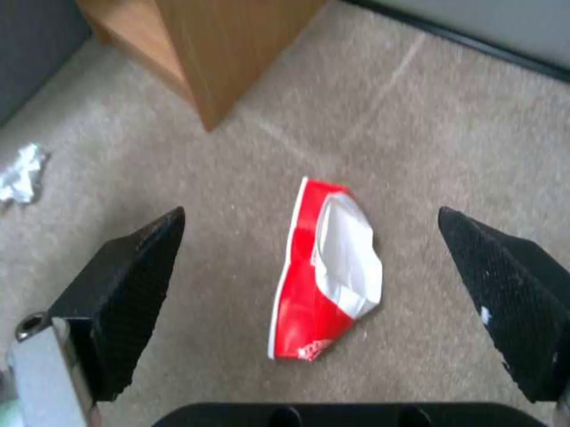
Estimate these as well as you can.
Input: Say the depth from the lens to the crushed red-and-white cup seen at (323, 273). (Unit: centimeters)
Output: 25.9 cm
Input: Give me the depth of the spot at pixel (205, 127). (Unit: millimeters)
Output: 449 mm
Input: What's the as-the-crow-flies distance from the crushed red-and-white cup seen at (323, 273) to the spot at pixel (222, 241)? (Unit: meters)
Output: 0.164 m
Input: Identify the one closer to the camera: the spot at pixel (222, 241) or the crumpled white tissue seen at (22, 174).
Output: the spot at pixel (222, 241)
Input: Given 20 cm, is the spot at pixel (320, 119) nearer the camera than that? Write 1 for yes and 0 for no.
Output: 0
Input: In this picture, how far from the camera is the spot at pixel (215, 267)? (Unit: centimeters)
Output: 36.0 cm
